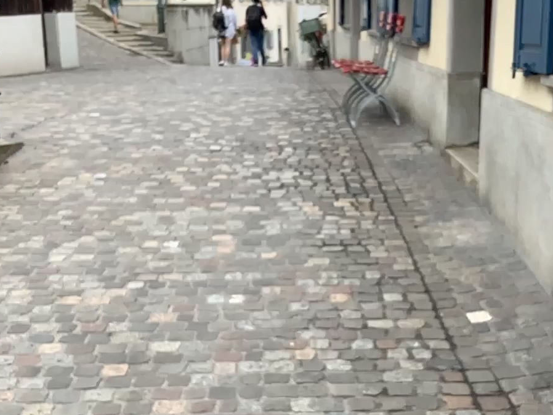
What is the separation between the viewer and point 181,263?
4667 millimetres

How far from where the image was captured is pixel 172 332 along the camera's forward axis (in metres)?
3.83

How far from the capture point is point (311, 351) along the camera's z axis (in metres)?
3.64

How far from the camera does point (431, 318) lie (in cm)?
393

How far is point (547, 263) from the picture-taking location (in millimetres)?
4072

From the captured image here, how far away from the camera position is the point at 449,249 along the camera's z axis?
4.83 meters

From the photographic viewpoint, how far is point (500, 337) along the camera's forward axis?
3.70 metres
